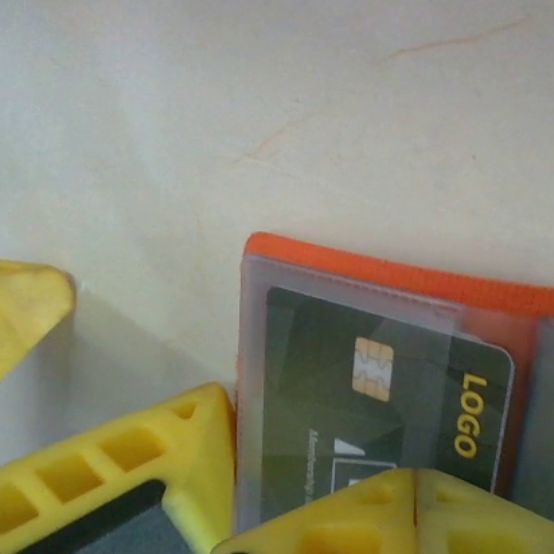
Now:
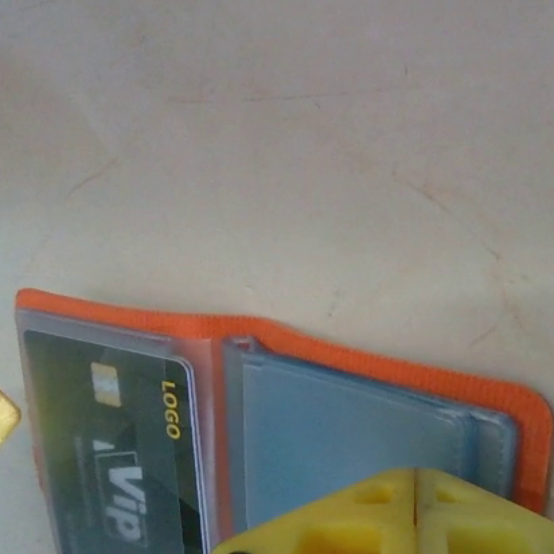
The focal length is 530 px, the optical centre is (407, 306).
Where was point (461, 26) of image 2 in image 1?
out of view
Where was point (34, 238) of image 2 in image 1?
[281, 110]
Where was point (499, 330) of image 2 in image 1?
out of view
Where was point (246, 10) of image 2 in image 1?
out of view
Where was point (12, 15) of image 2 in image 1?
out of view
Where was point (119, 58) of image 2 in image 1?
out of view
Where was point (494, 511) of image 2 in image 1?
on the gripper
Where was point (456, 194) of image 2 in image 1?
out of view
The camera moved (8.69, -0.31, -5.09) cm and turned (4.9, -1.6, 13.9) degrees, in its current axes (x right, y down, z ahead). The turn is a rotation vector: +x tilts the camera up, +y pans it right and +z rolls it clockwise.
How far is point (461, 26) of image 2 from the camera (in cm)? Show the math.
Same point in image 1: out of view, so can't triangulate
Depth ≈ 8.8 cm
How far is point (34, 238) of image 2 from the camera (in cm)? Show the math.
Same point in image 1: (281, 110)
Lens distortion: small
With the camera's turn undone = (281, 110) rotated by (-4.9, 1.6, -13.9) degrees = (263, 194)
Parallax in x = 263 - 34 = 229 px
Pixels from centre = 263 - 407 = -144 px
Depth = (focal length × move right - pixels from centre × move ahead) / parallax = (530 × 8.69 - (-144) × (-5.09)) / 229 = (4605.7 - 732.96) / 229 = 3872.74 / 229 = 16.9 cm
